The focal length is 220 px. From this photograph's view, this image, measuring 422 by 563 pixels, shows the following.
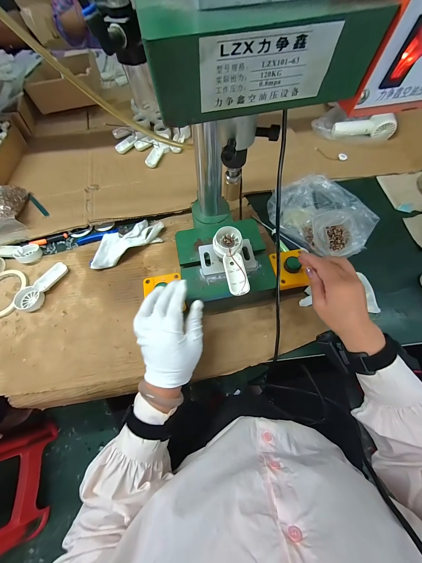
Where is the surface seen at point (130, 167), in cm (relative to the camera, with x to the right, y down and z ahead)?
(-21.2, -30.2, 58.5)

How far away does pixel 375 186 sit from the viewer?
54.6 cm

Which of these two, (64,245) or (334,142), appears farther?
(334,142)

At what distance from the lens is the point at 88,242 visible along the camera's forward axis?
49.7cm

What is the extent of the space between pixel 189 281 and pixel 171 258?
0.11 metres

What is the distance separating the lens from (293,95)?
127 millimetres

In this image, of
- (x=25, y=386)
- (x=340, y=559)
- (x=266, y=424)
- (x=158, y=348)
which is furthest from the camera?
(x=25, y=386)

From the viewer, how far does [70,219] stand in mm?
502

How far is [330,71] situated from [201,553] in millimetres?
370

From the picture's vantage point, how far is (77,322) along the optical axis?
16.75 inches

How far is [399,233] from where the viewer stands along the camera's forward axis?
48.2 centimetres

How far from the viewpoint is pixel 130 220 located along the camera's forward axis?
52.4 cm

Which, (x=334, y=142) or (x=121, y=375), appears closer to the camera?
(x=121, y=375)

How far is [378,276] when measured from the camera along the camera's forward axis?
0.44m

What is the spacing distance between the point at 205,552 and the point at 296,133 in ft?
2.72

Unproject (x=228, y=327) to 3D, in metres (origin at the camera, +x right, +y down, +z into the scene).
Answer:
(0.033, 0.085, 0.409)

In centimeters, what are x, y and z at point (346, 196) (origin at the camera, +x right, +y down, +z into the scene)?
(28.6, -17.8, 46.5)

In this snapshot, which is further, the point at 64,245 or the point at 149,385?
the point at 64,245

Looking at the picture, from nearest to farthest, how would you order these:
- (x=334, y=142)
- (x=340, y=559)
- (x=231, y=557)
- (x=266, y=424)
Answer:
1. (x=340, y=559)
2. (x=231, y=557)
3. (x=266, y=424)
4. (x=334, y=142)

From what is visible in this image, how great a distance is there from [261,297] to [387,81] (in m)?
0.33

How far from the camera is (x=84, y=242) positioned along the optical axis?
49.5 centimetres

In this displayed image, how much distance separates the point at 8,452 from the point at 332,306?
43.01 inches

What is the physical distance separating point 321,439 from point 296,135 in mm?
729
